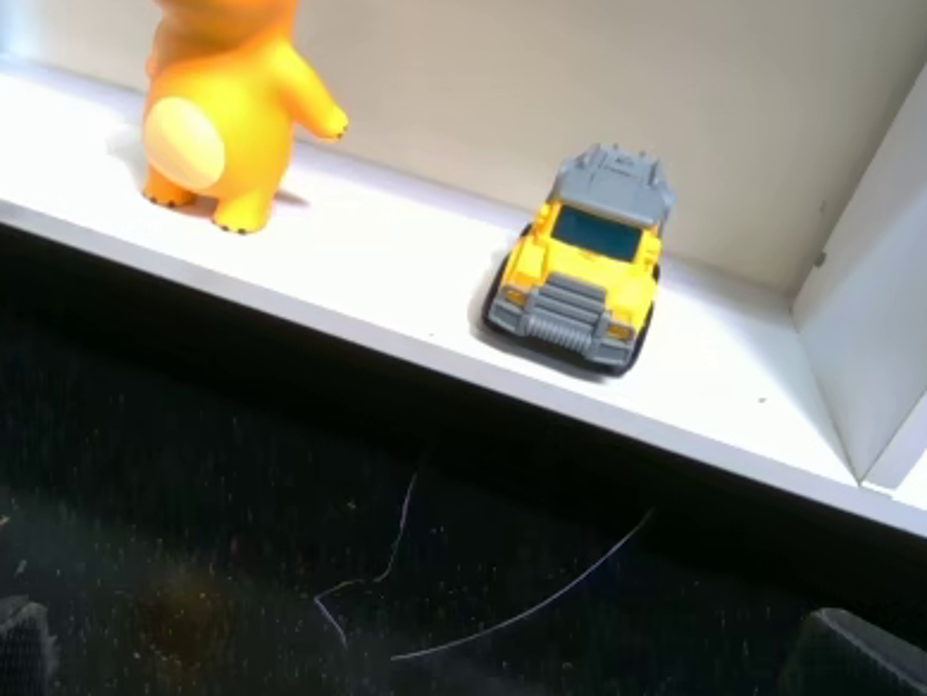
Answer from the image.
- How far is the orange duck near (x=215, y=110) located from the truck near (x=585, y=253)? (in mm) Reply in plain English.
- I'd say 159mm.
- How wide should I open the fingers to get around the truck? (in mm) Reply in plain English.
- 54mm wide.
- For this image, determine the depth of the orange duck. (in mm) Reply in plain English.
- Around 314mm.
